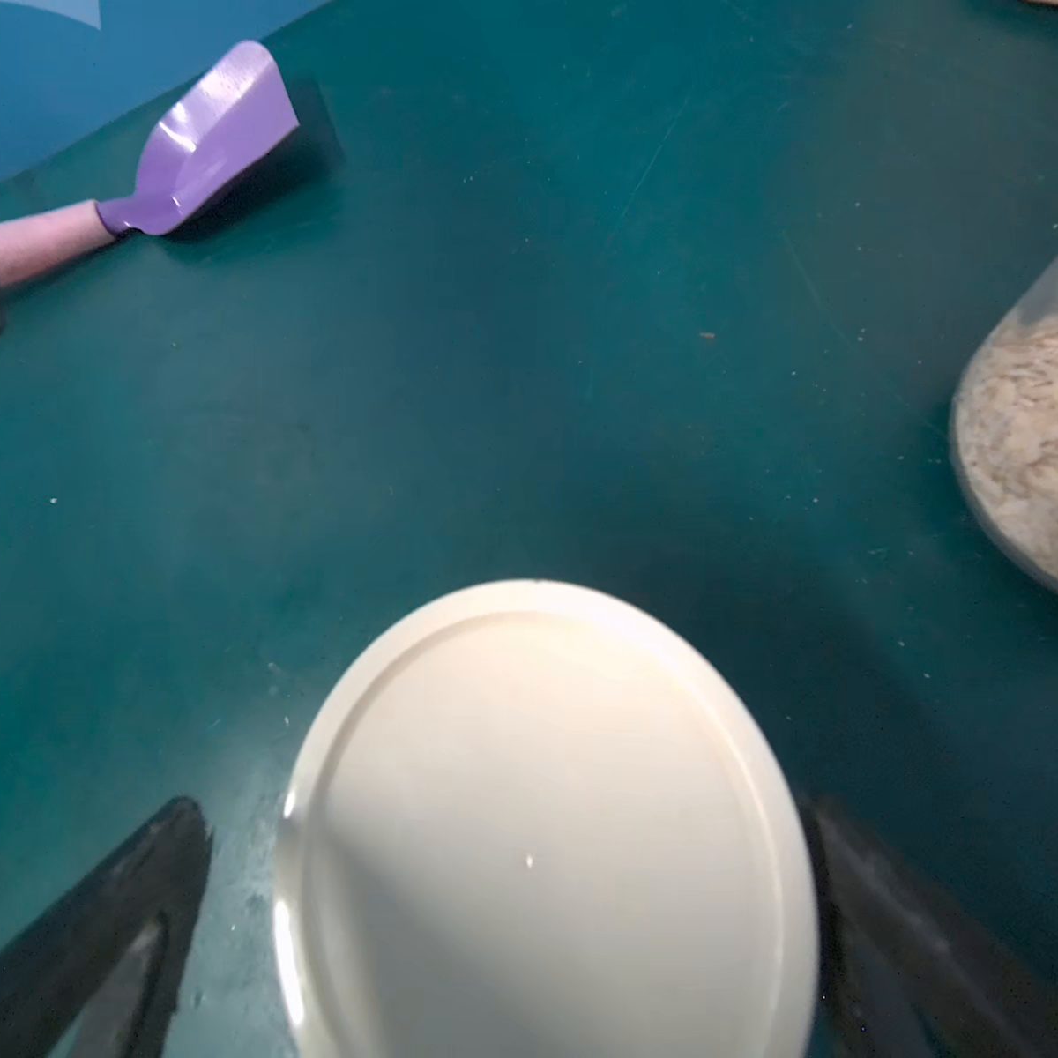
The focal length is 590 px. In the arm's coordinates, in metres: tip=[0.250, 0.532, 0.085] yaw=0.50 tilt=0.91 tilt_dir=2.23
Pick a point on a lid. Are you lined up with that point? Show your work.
Lid: pixel (550, 823)
Going straight down, the gripper lands at: (485, 833)
Gap right in the image ≈ 0.011 m
Gap up in the image ≈ 0.002 m
Image right, in the arm's axes = (cos(yaw), sin(yaw)) = (cos(0.50), sin(0.50)) = (0.878, 0.479)
Image up, in the arm's axes = (-sin(yaw), cos(yaw)) = (-0.479, 0.878)
Move = gap right * image right + gap up * image up = 0.011 * (0.878, 0.479) + 0.002 * (-0.479, 0.878) = (0.009, 0.007) m
Target = tip + move = (0.250, 0.532) + (0.009, 0.007) = (0.259, 0.539) m
Distance to move = sqrt(0.009^2 + 0.007^2) = 0.011 m
Lined up (within 0.02 m)? 0.011 < 0.02, so yes
